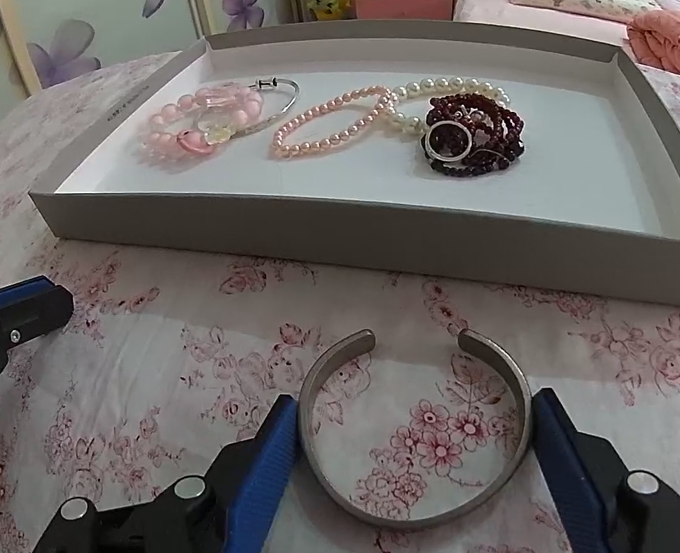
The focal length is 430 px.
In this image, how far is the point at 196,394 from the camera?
137 millimetres

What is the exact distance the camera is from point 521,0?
130.1 cm

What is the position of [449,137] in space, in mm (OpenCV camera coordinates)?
(50, -66, 191)

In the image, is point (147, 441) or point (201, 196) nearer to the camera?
point (147, 441)

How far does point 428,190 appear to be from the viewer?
0.603 feet

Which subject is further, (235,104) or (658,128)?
(235,104)

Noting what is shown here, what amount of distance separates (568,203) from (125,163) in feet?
0.851

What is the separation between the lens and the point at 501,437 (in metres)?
0.111

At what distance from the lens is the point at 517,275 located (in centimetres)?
13.6

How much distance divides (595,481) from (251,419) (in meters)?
0.100

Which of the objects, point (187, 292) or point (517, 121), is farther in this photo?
point (517, 121)

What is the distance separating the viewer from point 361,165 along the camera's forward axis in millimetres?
203

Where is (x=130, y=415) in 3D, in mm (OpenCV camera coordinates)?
(-77, 48, 135)

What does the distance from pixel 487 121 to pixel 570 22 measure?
1.460 m

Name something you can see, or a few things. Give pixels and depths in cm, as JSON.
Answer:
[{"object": "grey tray", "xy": [349, 237], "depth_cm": 14.6}, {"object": "metal cuff", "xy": [411, 508], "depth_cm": 10.3}]

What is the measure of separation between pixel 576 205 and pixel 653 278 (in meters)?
0.059

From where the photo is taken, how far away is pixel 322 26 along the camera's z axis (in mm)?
285

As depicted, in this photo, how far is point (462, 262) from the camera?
0.140 meters
